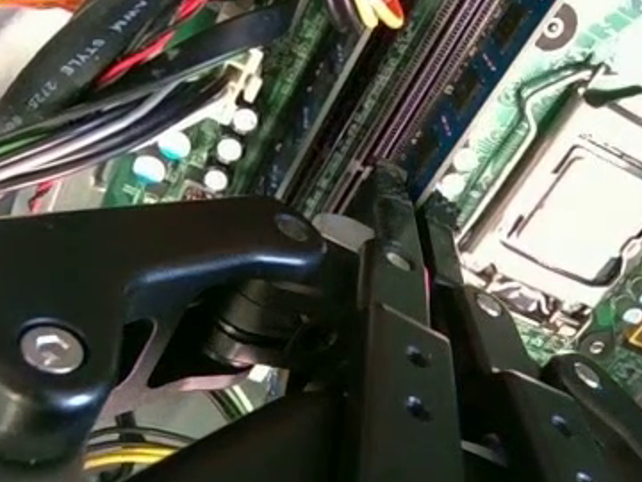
- What's the distance from my viewpoint to the spot at pixel column 434, row 27? Round it.
- 16 centimeters
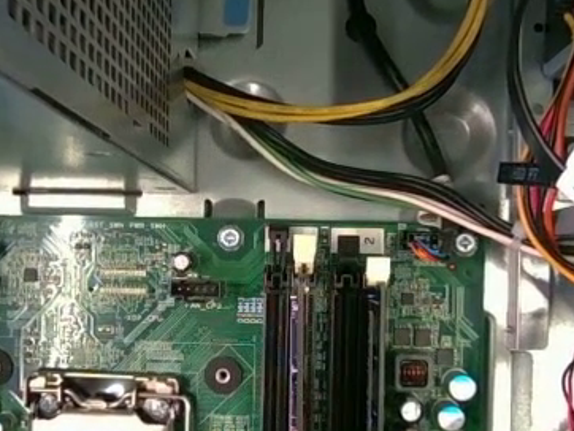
- What's the distance from my viewpoint to the spot at pixel column 183, row 382? Round it.
- 19 centimeters
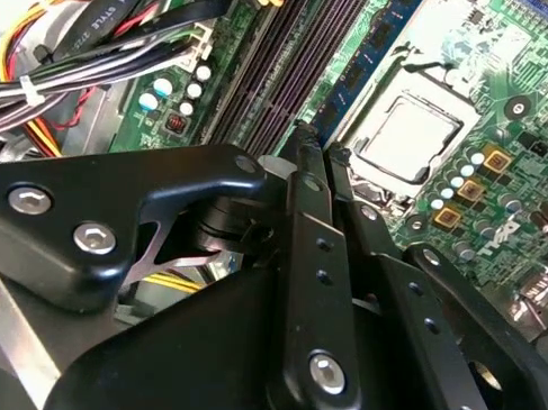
- What's the distance from my viewpoint to the spot at pixel column 172, row 252? Round it.
- 10 centimeters
